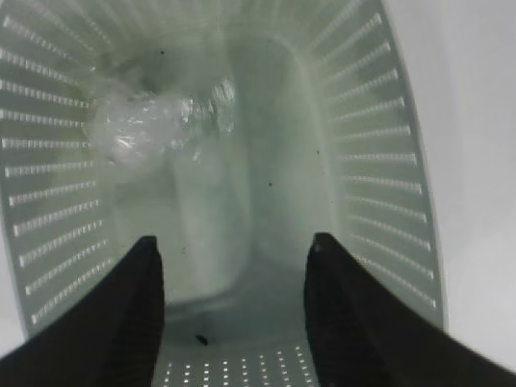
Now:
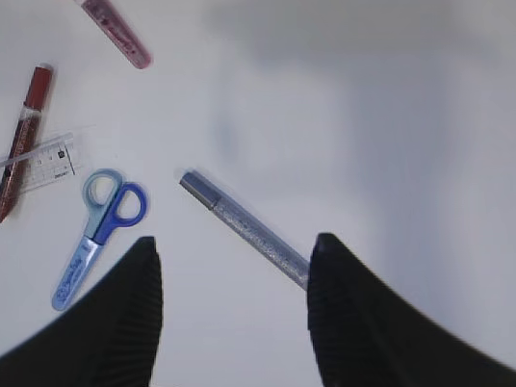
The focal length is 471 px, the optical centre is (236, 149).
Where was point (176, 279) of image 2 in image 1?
out of view
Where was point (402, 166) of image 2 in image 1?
out of view
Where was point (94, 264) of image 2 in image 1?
out of view
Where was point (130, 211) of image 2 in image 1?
out of view
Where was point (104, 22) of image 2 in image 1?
out of view
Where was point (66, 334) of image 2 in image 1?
on the gripper
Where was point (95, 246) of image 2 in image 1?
out of view
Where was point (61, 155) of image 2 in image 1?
out of view
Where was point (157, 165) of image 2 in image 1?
out of view
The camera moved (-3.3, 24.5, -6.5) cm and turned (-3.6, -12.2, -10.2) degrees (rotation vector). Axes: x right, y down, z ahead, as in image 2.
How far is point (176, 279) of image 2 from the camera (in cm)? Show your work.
Same point in image 1: out of view, so can't triangulate
Estimated depth: about 37.4 cm
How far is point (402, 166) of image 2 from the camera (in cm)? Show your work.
Same point in image 1: out of view, so can't triangulate
Estimated depth: about 33.5 cm
